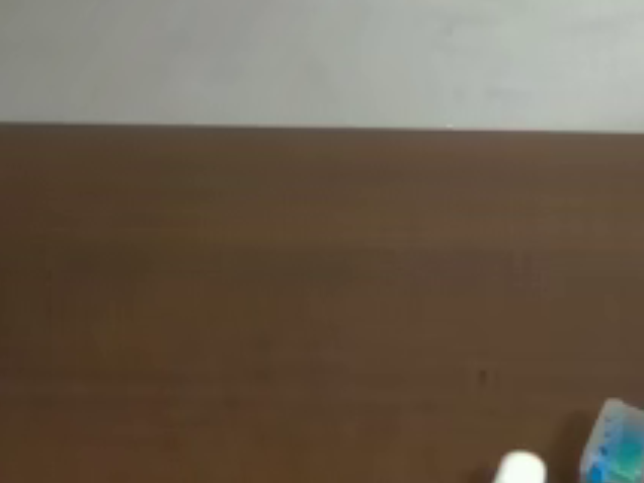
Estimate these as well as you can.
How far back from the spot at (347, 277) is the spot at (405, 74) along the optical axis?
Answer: About 13.5 centimeters
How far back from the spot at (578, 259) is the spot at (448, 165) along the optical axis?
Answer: About 10.6 centimeters
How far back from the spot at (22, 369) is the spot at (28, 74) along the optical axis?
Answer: About 23.1 centimeters
